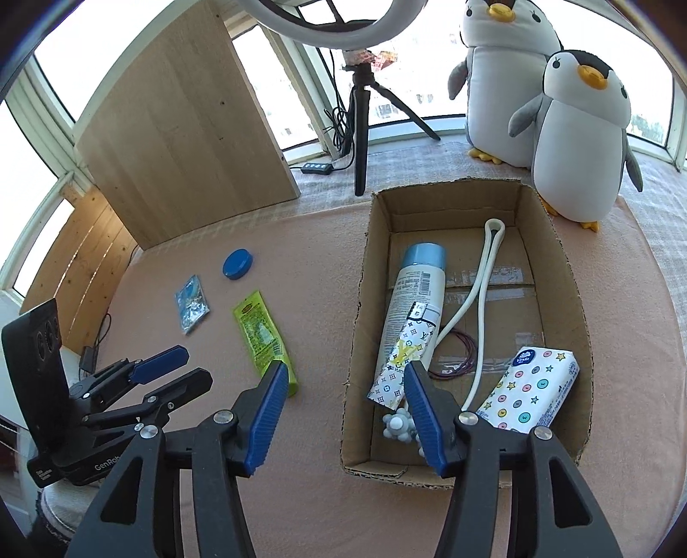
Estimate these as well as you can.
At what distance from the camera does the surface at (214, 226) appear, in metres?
about 0.481 m
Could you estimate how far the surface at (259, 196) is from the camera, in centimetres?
about 42.5 cm
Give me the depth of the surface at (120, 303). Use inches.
about 20.3 in
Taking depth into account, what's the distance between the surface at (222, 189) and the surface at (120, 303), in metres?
about 0.438 m
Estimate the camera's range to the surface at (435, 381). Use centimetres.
about 20.4 cm
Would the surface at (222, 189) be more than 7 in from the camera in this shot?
yes
